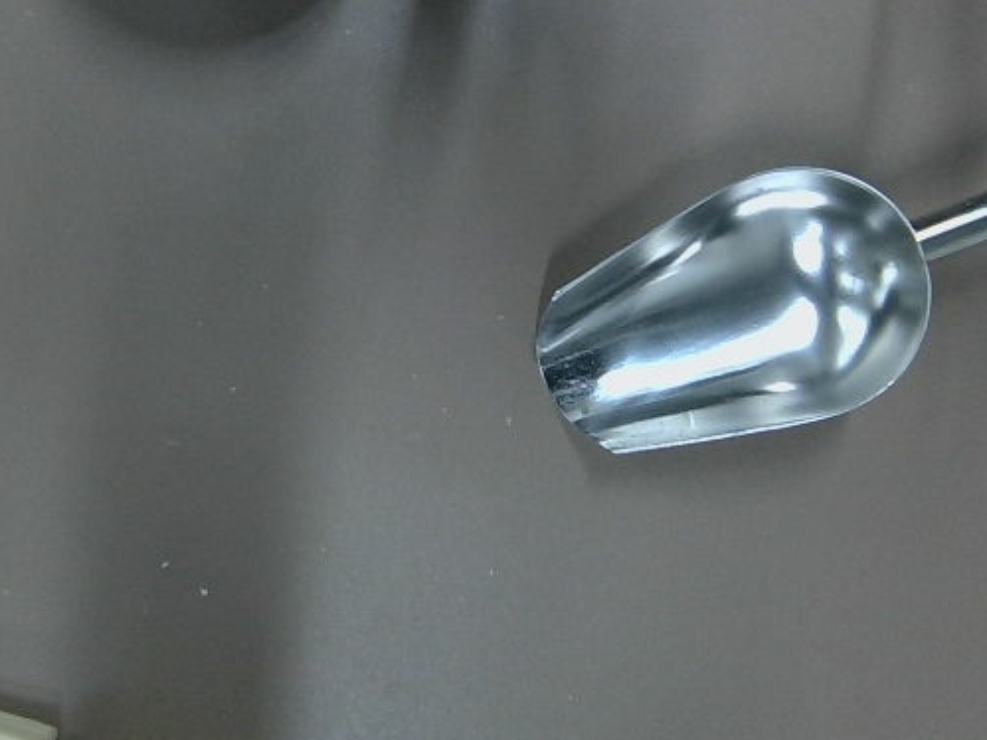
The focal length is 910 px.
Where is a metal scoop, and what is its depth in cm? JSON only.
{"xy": [770, 309], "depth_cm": 35.7}
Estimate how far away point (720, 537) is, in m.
0.383
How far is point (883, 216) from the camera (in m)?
0.343
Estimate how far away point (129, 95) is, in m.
0.377
